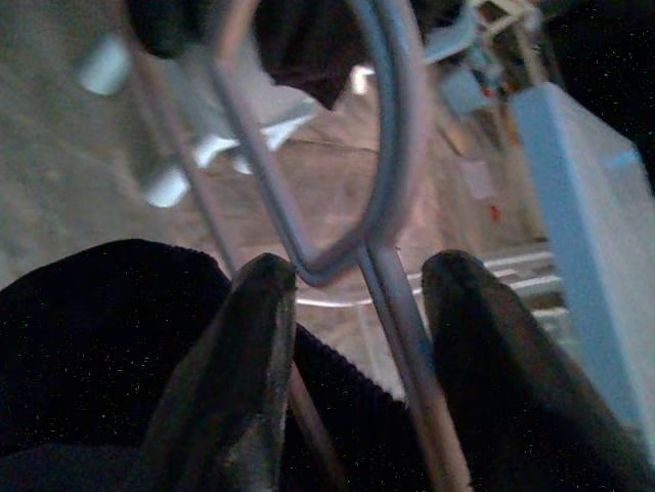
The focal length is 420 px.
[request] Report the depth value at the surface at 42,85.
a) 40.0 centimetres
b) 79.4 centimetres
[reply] b
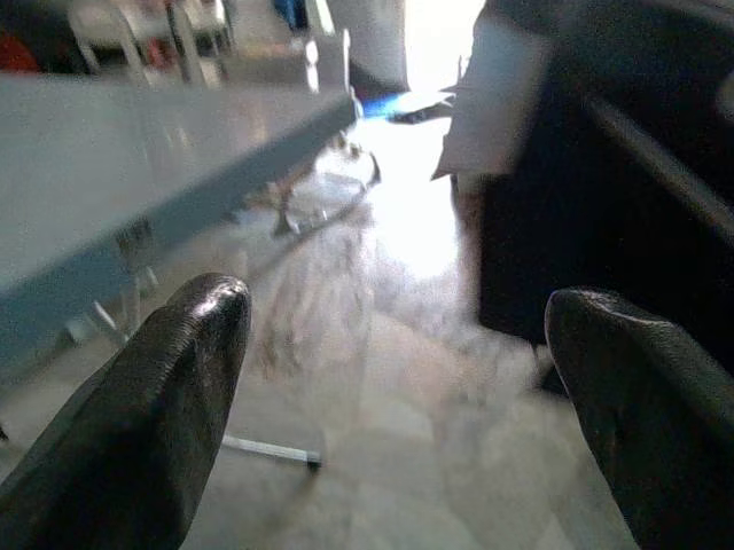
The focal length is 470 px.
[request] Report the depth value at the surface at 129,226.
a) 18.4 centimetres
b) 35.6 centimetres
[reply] b
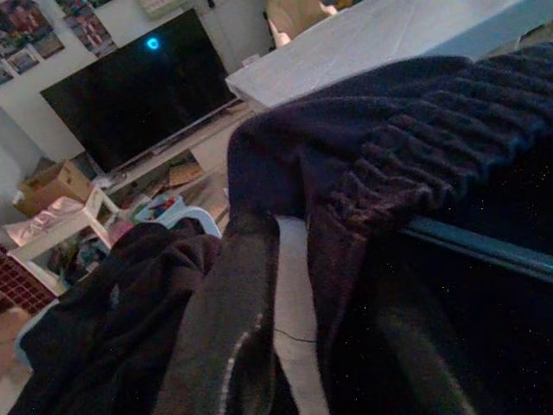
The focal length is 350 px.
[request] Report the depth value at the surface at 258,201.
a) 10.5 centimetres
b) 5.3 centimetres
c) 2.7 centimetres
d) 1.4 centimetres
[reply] a
